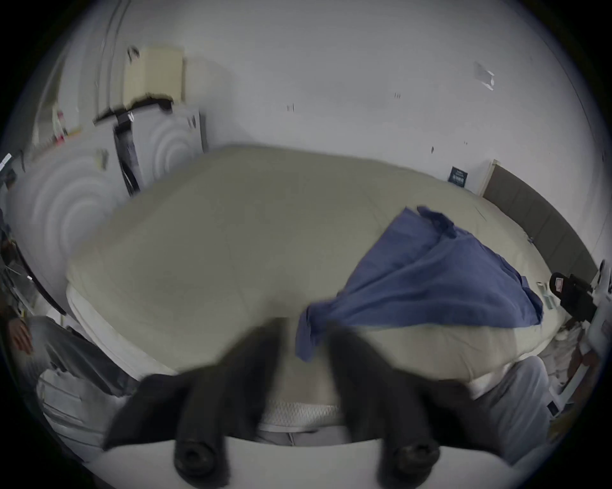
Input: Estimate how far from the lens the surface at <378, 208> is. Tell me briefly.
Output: Approximately 46.1 cm.
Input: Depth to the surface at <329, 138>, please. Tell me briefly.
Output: About 101.4 cm from the camera.
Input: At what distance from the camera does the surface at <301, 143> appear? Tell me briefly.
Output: About 105.3 cm.
